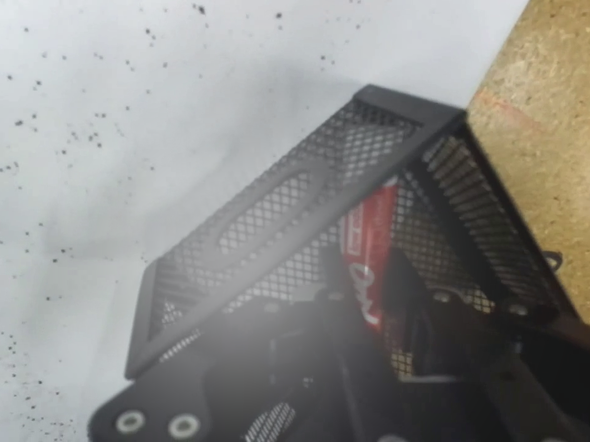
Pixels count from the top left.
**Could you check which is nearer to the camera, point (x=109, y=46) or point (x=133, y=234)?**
Closer: point (x=109, y=46)

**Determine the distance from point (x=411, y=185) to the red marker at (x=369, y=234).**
I get 2.9 centimeters.

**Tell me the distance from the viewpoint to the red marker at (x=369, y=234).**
Approximately 14.2 centimeters.

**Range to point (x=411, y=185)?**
I'd say 15.9 centimeters.

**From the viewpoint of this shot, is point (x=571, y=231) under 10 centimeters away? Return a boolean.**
false

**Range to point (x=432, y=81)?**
About 15.1 centimeters from the camera.

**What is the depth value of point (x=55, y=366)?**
The camera is 15.9 centimeters from point (x=55, y=366).

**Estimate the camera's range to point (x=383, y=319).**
It's roughly 15.4 centimeters from the lens.

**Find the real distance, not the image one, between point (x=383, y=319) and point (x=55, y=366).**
About 11.7 centimeters.

